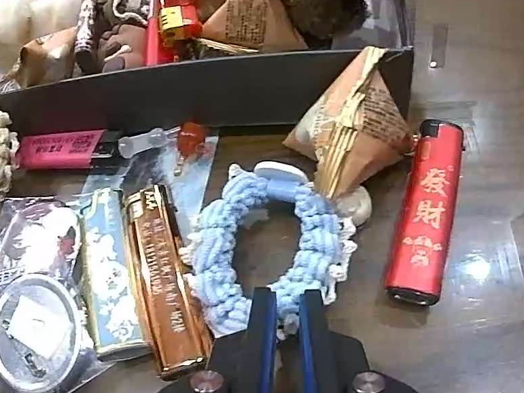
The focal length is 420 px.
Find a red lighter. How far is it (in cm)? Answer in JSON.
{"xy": [425, 216], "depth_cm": 14.4}
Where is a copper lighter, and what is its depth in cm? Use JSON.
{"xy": [164, 284], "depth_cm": 14.4}
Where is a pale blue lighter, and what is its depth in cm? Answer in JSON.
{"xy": [109, 277], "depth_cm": 14.9}
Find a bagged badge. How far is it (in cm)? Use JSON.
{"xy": [35, 304], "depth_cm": 14.8}
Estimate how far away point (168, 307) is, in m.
0.138
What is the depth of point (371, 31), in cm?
19.6
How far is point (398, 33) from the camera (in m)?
0.189
